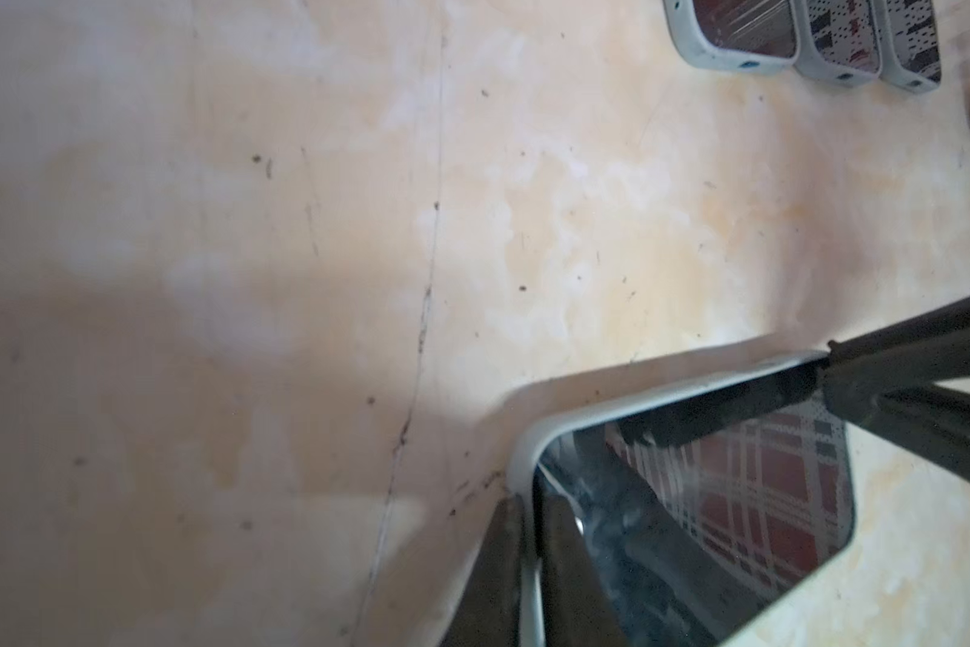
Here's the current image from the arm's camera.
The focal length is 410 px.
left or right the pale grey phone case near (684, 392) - Right.
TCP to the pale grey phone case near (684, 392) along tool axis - 36mm.
